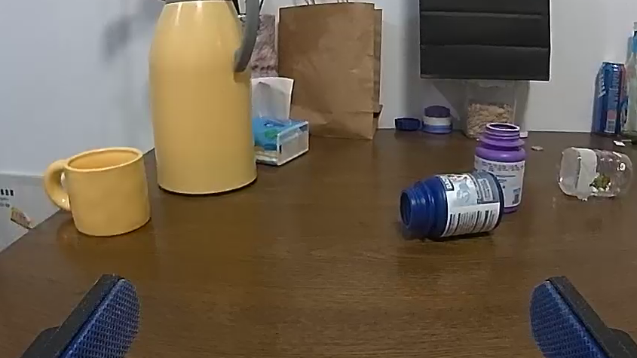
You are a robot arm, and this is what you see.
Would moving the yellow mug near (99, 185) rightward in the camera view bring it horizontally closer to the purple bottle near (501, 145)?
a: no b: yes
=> b
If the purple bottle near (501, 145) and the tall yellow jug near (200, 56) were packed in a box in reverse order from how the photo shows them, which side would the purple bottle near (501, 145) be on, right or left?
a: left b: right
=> a
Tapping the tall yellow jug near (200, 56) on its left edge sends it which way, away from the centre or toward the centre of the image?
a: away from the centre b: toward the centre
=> b
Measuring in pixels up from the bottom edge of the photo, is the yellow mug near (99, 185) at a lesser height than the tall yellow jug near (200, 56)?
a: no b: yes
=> b
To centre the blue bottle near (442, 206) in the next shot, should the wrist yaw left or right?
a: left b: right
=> b
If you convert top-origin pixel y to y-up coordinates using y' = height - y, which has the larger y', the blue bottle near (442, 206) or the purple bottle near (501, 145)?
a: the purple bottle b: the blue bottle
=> a
